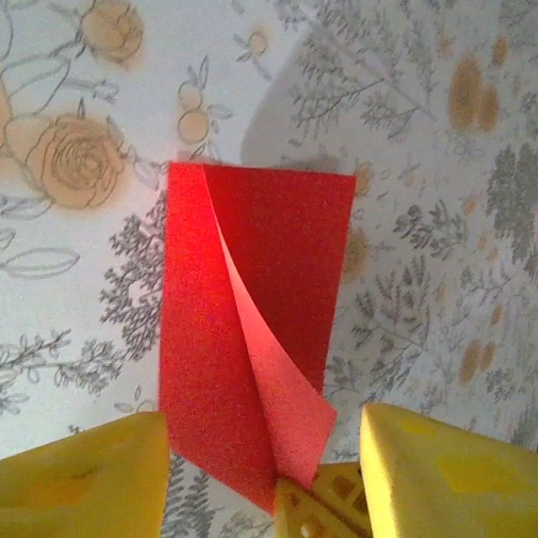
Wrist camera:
The bright red paper sheet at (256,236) within 200 mm of the fingers' ends?
Yes.
